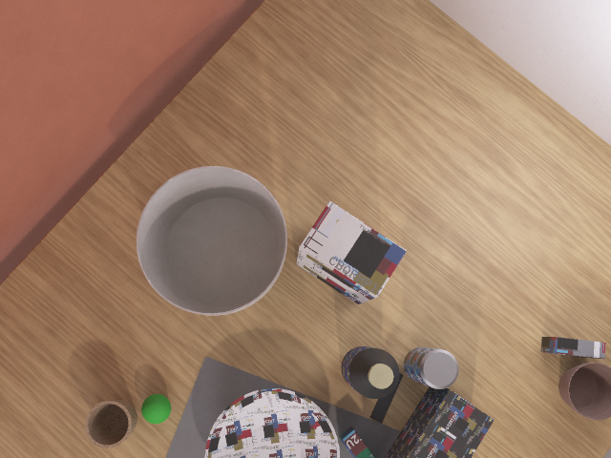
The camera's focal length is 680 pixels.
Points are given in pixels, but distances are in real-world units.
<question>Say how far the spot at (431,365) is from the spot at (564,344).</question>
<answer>23.0 cm</answer>
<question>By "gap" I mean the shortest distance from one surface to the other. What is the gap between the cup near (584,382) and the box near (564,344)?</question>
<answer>0.7 cm</answer>
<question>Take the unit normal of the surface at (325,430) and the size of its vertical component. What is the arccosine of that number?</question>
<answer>51 degrees</answer>
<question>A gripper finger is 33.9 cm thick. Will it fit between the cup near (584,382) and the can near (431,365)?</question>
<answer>no</answer>
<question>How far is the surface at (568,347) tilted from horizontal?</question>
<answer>0 degrees</answer>
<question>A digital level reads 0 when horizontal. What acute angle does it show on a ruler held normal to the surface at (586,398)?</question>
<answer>89 degrees</answer>
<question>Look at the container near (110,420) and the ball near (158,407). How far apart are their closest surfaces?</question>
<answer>1.0 cm</answer>
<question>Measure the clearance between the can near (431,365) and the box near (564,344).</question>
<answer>16.1 cm</answer>
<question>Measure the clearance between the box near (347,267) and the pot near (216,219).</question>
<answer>1.6 cm</answer>
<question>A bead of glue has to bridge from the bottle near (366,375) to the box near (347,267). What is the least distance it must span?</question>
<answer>6.3 cm</answer>
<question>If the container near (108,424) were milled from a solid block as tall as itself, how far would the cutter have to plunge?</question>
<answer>5.8 cm</answer>
